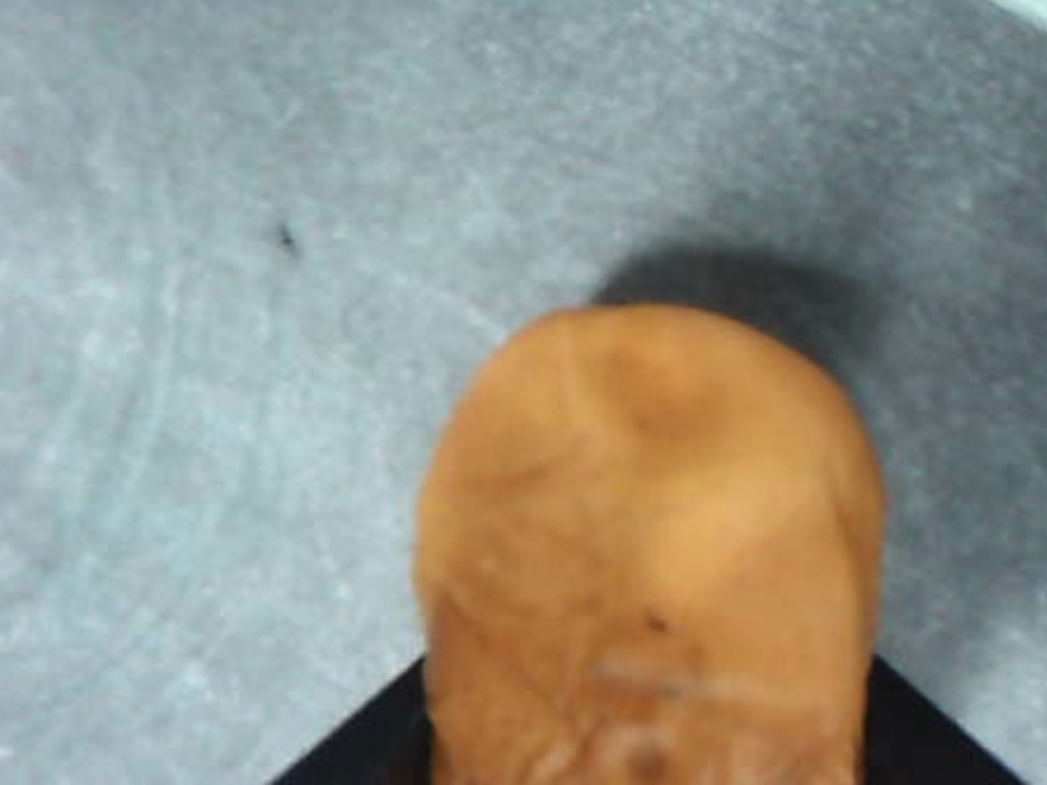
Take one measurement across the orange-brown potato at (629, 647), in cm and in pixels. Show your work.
Actual size ~ 4.1 cm
Edges: (429, 647), (872, 647)
Size in pixels = 872 - 429 = 443 px
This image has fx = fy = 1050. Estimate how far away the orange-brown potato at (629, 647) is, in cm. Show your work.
Depth = focal length * actual size / size in pixels = 1050 * 4.1 / 443 = 9.7 cm
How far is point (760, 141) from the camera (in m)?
0.135
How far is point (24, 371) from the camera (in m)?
0.159
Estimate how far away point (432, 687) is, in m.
0.099
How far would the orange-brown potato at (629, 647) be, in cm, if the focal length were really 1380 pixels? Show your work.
Depth = focal length * actual size / size in pixels = 1380 * 4.1 / 443 = 12.8 cm
